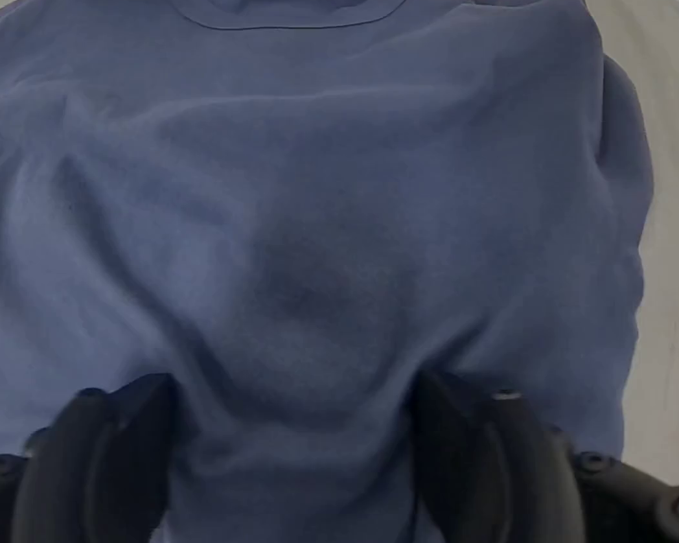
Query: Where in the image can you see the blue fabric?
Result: column 243, row 164
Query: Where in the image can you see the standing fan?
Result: I can't find the standing fan in this picture.
